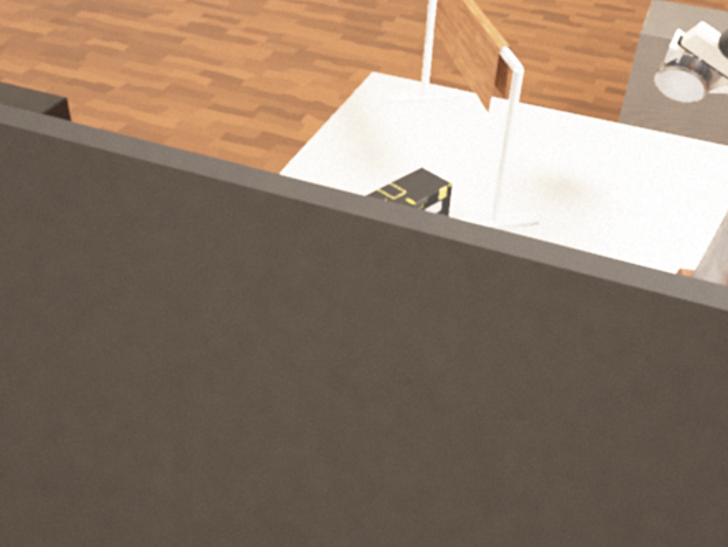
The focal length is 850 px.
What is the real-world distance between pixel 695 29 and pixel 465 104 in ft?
2.13

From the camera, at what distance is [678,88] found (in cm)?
139.2

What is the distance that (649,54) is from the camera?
2590 mm

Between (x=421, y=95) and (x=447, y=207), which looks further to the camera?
(x=421, y=95)

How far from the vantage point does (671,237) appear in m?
1.50

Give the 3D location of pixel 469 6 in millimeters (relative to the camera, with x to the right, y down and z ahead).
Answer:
(186, -471, 1508)

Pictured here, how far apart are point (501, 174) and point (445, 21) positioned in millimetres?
377

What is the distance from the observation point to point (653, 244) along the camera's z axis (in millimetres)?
1485

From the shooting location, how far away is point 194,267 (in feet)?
1.75

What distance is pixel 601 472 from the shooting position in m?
0.51

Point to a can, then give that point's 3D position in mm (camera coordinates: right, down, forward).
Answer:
[683, 78], at (512, -312, 1366)

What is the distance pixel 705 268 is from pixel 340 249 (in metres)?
0.70

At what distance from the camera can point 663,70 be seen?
4.512 ft

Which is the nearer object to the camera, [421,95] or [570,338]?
[570,338]

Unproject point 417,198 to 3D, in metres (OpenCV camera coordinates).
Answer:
(0.066, -0.092, 1.051)

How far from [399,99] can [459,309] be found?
143.7 cm

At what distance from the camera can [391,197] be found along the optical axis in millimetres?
1051
